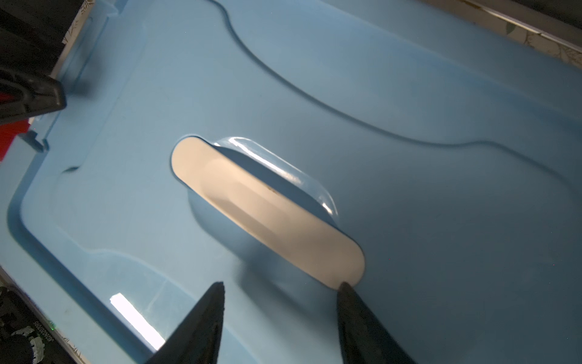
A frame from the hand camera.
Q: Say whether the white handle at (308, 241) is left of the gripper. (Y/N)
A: N
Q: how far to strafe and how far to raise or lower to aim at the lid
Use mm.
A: right by 61, then up by 66
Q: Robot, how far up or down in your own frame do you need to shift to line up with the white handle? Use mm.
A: up by 17
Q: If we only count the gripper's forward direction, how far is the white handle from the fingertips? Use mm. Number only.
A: 13
